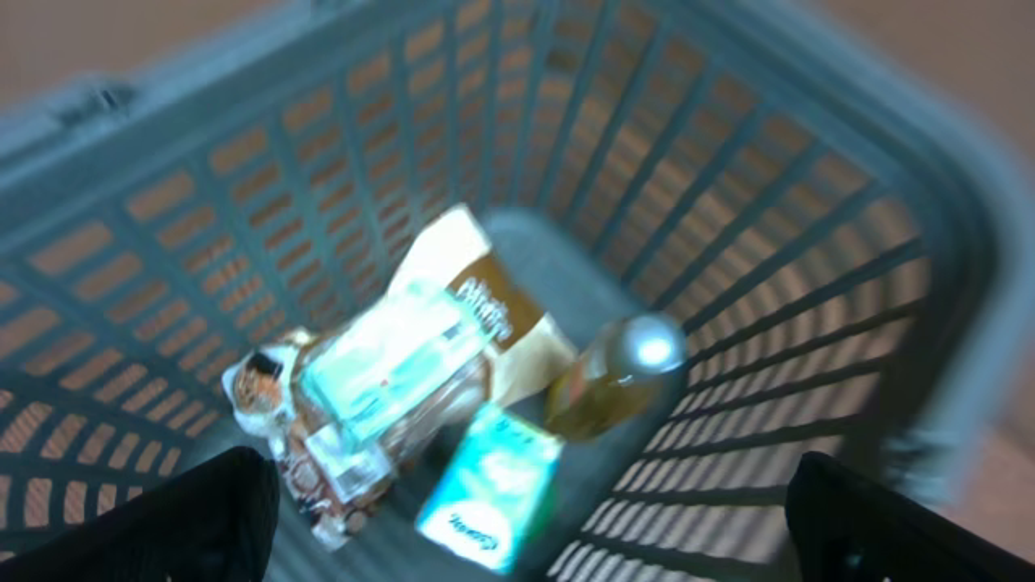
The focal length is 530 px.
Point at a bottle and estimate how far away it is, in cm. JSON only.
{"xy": [623, 371], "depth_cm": 26.9}
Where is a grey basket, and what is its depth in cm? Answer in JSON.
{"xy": [705, 168], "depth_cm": 32.7}
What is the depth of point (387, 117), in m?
0.287
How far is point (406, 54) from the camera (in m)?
0.266
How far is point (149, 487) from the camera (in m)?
0.316
